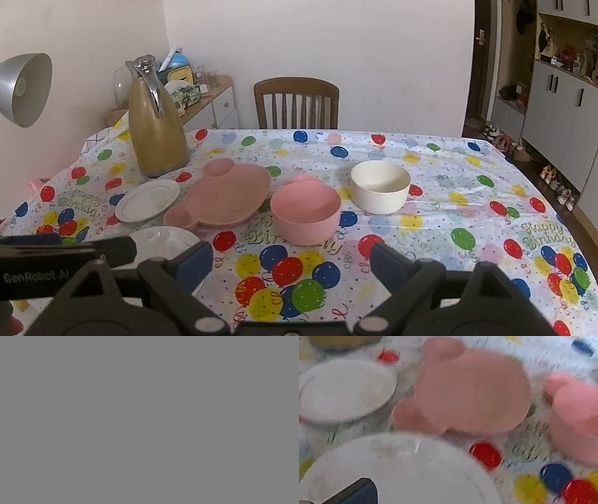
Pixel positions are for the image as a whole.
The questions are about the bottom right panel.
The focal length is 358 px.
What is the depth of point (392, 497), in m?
0.357
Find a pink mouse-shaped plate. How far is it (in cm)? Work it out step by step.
Pixel: (470, 388)
Edge pixels: (416, 380), (526, 415)
Size in pixels = √((526 - 416)² + (415 - 380)²) = 115 px
Actual size ≈ 15.8 cm
Depth = focal length · actual size / size in pixels = 358 · 15.8 / 115 = 49.2 cm
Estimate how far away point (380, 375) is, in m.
0.513
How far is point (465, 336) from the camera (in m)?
0.659
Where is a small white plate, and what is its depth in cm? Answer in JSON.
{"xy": [343, 389], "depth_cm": 47.6}
